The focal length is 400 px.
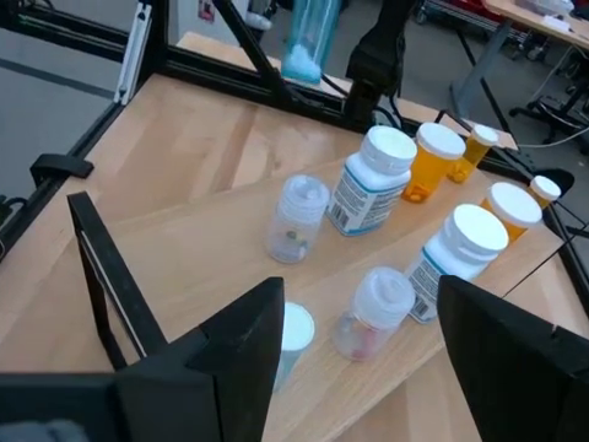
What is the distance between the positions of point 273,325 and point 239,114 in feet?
1.983

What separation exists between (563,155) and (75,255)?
333.1 centimetres

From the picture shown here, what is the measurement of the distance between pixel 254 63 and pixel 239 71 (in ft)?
0.200

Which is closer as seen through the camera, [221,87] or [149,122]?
[149,122]

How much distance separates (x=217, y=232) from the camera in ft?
0.959

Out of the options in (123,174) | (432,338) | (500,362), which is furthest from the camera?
(123,174)

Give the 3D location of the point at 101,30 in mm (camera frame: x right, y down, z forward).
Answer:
(-320, -318, 678)

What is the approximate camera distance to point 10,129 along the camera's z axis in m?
1.649

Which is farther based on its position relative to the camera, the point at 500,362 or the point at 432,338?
the point at 432,338

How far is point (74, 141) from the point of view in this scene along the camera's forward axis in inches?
66.14

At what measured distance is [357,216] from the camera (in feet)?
1.003

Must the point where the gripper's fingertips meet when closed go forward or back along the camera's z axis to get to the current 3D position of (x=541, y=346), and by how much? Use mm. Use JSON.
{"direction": "back", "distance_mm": 46}

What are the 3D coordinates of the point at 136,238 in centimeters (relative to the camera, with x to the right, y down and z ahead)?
(-10.5, 1.2, 27.2)

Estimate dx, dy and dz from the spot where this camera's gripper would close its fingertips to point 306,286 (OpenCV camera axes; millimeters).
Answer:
(-9, 27, 169)

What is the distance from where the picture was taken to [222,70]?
0.698 meters

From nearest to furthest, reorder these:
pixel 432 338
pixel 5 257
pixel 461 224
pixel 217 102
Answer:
pixel 461 224, pixel 432 338, pixel 5 257, pixel 217 102

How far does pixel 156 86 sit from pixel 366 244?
0.493m

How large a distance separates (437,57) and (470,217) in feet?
12.122

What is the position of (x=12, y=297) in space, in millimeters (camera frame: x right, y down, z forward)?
(-255, 70, 374)

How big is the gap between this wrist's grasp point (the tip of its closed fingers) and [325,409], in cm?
14.5

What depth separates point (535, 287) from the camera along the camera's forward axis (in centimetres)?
54.7

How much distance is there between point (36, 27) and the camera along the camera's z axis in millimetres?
649

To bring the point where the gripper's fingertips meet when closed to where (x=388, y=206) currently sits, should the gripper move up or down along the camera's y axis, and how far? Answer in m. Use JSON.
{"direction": "up", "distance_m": 0.030}

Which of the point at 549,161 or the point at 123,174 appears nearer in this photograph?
the point at 123,174

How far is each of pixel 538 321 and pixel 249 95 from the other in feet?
2.187

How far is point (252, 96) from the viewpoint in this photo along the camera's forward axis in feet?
2.244

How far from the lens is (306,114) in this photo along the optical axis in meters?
0.698
